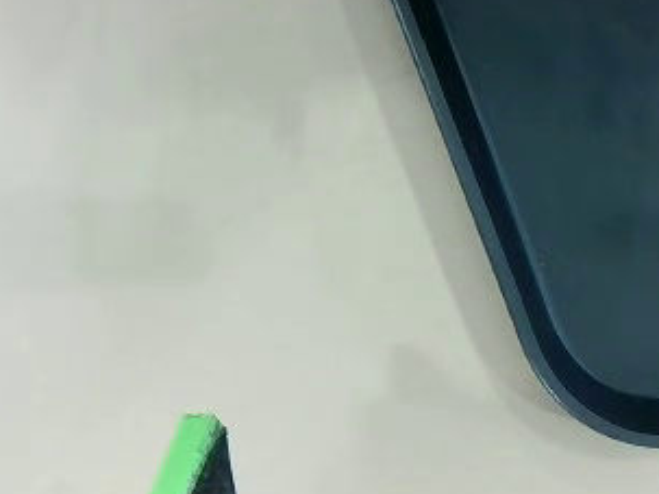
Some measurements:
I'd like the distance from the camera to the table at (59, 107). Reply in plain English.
It's about 9.2 inches away.
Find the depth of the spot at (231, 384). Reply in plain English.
I'd estimate 9.5 inches.
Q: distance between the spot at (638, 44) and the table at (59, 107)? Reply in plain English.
I get 7.3 inches.
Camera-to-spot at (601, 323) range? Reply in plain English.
It's about 9.4 inches away.
